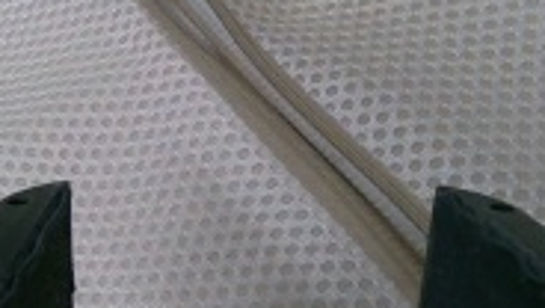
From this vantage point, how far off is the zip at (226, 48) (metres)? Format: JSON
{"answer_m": 0.165}

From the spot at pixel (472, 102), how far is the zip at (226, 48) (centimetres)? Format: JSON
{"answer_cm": 5.9}

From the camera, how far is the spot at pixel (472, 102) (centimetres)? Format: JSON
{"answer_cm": 15.0}

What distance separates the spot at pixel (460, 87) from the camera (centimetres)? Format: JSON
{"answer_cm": 15.2}

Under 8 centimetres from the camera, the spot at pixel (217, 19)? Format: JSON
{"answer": false}

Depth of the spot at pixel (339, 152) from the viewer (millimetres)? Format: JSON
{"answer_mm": 150}

